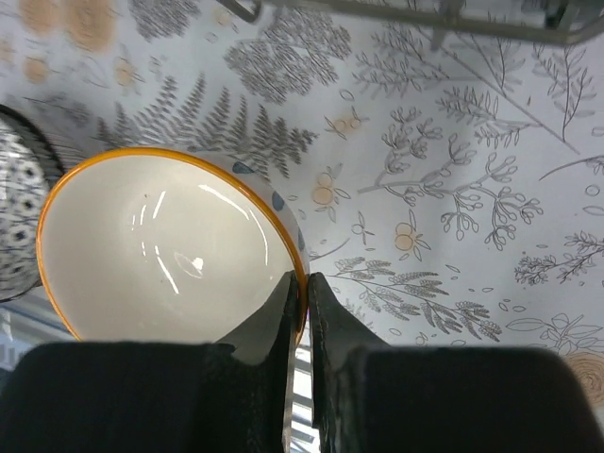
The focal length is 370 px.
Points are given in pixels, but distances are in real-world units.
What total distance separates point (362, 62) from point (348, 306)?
15.0 centimetres

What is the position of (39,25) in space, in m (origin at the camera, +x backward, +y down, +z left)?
(-0.250, -0.141, 0.182)

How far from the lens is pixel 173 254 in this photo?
6.86 inches

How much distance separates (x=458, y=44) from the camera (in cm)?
19.4

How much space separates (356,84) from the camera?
211mm

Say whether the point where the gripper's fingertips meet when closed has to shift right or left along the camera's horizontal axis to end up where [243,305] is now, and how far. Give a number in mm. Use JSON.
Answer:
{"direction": "left", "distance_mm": 29}

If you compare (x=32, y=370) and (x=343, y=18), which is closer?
(x=32, y=370)

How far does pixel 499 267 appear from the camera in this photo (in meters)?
0.216

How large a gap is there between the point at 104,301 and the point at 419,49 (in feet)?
0.669

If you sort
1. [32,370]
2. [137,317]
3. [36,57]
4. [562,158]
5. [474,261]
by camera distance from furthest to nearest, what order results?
1. [36,57]
2. [474,261]
3. [562,158]
4. [137,317]
5. [32,370]

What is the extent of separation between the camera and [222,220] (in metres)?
0.164

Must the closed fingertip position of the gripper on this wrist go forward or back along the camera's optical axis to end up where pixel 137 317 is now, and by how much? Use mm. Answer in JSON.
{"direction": "forward", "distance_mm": 24}

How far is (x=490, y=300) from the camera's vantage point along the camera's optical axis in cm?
22.2

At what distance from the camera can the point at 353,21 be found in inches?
8.00

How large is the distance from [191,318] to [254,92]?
0.453ft

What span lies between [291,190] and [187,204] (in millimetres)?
87

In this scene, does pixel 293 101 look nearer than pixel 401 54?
No

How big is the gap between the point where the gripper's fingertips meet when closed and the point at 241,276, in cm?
4.0

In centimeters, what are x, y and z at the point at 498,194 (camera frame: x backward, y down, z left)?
(-20.7, -2.0, -10.9)

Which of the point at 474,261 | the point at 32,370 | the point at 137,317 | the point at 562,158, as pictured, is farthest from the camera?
the point at 474,261

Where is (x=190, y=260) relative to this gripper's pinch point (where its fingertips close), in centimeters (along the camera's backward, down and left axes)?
(-2.6, -0.4, 5.4)

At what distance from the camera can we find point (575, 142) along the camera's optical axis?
0.629 ft

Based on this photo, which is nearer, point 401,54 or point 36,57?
point 401,54

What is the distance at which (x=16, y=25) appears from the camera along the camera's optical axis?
25.5 cm

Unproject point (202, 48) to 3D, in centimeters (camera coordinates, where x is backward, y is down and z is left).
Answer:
(-22.7, -11.3, 6.4)

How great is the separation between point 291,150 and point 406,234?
87 mm

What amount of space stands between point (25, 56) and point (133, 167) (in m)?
0.203
